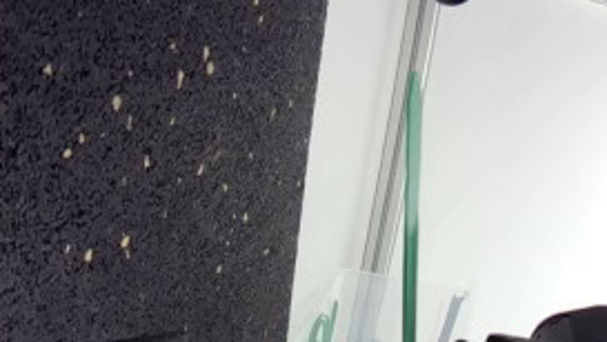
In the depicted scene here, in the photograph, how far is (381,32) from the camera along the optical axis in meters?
0.554

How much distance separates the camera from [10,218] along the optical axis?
135 millimetres

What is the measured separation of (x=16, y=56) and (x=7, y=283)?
0.069m

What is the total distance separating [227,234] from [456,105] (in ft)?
1.670

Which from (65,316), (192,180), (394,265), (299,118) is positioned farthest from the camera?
(394,265)

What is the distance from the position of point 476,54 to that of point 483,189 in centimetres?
20.3

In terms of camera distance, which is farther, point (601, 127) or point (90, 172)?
point (601, 127)

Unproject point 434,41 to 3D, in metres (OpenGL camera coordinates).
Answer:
(0.181, 0.186, -0.681)

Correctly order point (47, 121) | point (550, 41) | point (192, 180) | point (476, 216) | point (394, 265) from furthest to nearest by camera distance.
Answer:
point (394, 265)
point (476, 216)
point (550, 41)
point (192, 180)
point (47, 121)

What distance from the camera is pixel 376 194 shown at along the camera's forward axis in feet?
2.456

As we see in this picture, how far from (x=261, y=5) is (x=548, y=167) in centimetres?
57.0

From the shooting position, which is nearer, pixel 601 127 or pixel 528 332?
pixel 601 127

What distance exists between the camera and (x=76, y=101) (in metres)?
0.152

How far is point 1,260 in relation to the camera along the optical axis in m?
0.133

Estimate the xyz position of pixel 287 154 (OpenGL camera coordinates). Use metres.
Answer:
(-0.010, 0.011, -0.339)

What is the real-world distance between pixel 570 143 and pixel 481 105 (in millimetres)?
141

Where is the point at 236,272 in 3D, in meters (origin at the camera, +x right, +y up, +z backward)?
(-0.042, -0.062, -0.306)

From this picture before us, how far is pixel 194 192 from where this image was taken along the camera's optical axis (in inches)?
9.37

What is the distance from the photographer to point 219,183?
0.849ft

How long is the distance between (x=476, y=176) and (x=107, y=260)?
62.9 centimetres

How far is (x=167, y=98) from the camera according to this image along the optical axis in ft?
0.658

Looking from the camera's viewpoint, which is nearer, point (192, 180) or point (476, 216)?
point (192, 180)

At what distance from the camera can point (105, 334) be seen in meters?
0.191
